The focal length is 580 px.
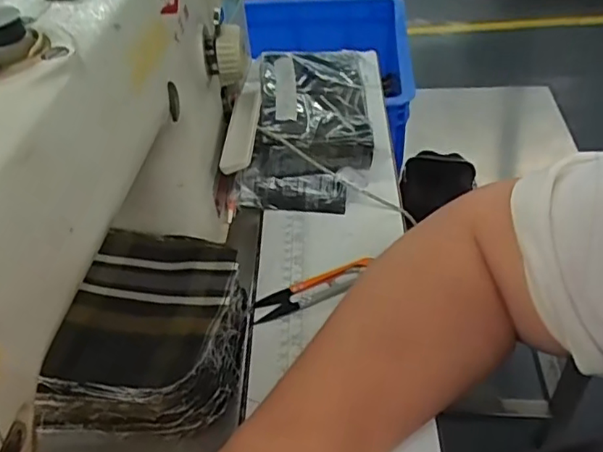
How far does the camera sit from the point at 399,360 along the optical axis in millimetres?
315

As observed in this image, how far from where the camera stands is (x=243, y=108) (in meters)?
0.48

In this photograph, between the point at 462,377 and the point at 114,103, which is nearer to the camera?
the point at 114,103

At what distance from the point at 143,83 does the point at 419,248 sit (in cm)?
18.1

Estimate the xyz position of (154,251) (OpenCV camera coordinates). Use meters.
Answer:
(-0.101, 0.018, 0.400)

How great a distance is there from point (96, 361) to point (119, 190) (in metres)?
0.12

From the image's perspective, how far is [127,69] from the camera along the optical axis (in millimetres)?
300

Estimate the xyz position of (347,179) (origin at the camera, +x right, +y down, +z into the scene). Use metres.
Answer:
(0.037, -0.037, 0.459)

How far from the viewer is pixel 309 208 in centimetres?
48.1

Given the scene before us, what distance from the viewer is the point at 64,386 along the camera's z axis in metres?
0.33

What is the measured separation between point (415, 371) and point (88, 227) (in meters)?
0.19

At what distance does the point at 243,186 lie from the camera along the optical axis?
47.9 cm

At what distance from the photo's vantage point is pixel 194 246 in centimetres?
39.7

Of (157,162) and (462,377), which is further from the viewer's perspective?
(157,162)

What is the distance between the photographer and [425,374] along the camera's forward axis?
0.32m

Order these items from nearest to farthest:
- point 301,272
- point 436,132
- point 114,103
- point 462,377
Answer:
1. point 114,103
2. point 462,377
3. point 301,272
4. point 436,132

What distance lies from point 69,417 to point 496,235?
0.28 meters

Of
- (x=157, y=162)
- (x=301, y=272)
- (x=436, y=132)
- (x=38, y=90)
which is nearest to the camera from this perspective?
(x=38, y=90)

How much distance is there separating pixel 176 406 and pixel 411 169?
0.57 metres

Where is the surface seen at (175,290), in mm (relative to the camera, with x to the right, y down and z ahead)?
(-83, 42, 379)

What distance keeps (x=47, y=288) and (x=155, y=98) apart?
0.15 m

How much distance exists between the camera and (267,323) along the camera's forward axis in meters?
0.41

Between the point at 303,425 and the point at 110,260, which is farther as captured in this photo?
the point at 110,260
